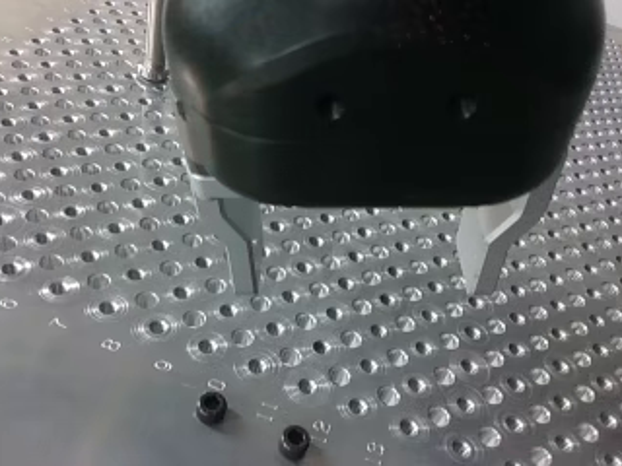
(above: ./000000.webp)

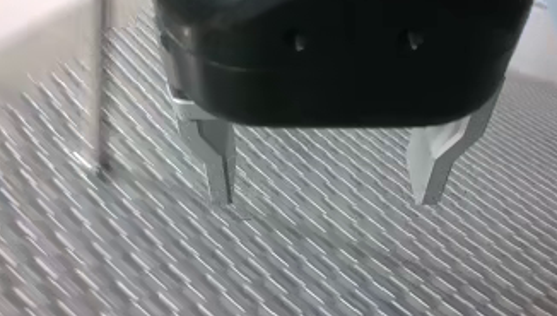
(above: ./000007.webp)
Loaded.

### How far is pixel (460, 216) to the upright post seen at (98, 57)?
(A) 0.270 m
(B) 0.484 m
A

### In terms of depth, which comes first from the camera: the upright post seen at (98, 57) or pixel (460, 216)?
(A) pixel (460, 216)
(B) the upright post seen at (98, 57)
B

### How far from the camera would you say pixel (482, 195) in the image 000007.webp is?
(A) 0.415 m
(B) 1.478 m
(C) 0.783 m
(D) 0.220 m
A

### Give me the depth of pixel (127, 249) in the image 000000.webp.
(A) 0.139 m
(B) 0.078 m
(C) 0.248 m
C

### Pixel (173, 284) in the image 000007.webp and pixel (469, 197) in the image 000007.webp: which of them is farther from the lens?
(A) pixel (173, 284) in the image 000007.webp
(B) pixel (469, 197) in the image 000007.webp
B

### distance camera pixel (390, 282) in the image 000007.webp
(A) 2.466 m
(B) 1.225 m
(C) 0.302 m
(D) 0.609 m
C

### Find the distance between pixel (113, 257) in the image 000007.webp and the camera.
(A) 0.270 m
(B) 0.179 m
A

